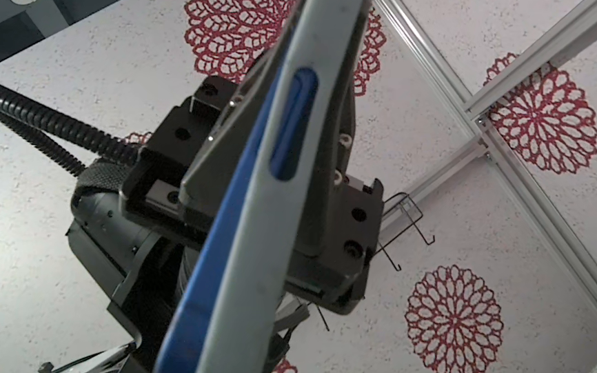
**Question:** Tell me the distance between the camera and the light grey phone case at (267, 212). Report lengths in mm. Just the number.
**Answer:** 86

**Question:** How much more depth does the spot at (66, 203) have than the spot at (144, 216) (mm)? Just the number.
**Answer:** 574

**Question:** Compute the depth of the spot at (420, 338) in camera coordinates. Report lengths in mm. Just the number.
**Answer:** 774

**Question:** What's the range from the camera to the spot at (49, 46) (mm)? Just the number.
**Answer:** 811

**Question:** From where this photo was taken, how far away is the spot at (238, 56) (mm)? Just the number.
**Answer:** 839

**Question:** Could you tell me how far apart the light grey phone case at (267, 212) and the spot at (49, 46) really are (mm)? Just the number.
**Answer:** 874

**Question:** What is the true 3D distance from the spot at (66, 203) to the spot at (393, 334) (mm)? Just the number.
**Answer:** 565

